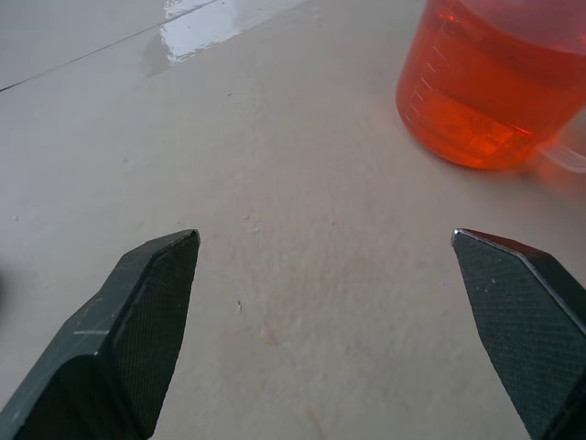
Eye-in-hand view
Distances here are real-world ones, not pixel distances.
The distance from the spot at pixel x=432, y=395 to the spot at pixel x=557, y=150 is 141 millimeters.
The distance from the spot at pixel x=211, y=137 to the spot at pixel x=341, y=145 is 66 millimeters.
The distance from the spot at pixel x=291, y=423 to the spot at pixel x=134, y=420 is 74 millimeters.
